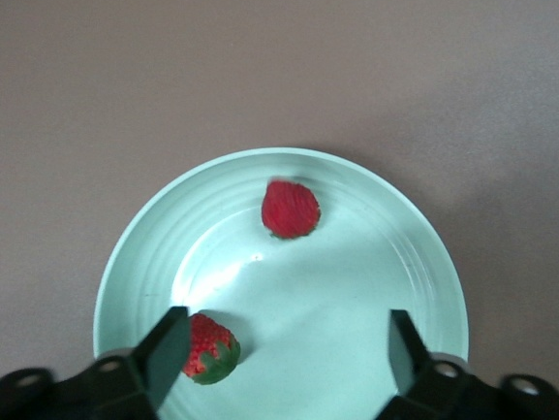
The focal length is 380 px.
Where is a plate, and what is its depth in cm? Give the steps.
Pixel: (304, 303)
Opposite edges: (101, 283), (459, 283)
Size in the image = 459 − 101 = 358 px
Actual size ≈ 19.0 cm
Depth = focal length × actual size / size in the image = 380 × 19.0 / 358 = 20.2 cm
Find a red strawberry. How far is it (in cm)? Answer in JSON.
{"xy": [216, 349], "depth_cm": 19.5}
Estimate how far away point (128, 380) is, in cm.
10.0
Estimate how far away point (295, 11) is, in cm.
23.3
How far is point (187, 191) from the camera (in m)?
0.209
